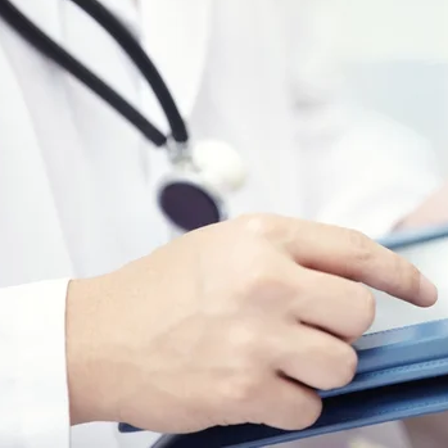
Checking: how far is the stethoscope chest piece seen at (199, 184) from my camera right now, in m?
It's roughly 0.659m from the lens.

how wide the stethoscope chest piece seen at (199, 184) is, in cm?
It measures about 4.8cm.

